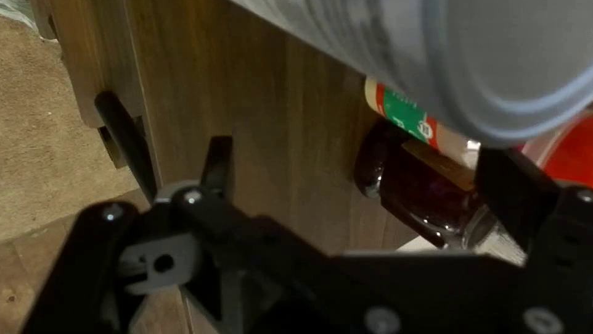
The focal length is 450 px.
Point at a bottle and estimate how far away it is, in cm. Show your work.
Pixel: (423, 186)
Endpoints: (363, 142), (487, 233)
Size in the image = √((487 - 363)² + (233 - 142)²) = 154 px
Real size ≈ 9.3 cm
Depth = focal length · real size / size in the image = 450 · 9.3 / 154 = 27.2 cm
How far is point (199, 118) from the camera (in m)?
0.226
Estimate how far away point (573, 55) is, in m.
0.100
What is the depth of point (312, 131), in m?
0.275
